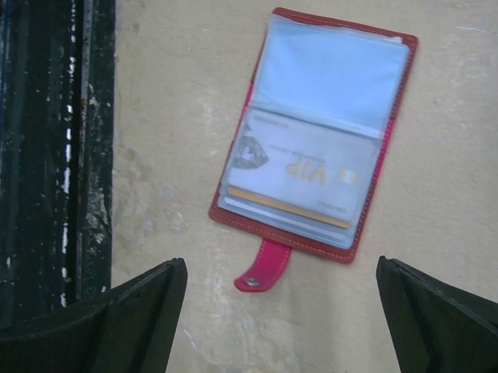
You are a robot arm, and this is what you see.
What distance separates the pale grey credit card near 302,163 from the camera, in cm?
22.9
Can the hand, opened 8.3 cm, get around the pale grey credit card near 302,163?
Yep
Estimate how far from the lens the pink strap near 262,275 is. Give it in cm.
21.7
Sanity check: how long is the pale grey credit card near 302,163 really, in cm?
9.3
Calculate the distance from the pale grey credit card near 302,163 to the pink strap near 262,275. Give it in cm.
7.6
